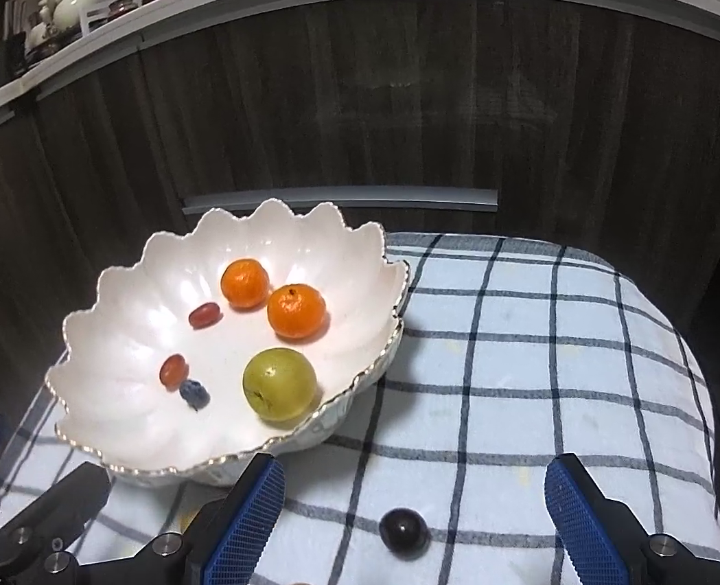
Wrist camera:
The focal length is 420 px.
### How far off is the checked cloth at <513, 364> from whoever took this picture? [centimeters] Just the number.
29

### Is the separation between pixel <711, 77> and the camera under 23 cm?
No.

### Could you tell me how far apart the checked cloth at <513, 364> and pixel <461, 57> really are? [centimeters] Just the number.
44

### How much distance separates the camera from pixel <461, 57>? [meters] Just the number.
0.51

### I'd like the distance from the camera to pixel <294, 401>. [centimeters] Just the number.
25

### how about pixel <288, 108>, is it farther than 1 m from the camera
No.

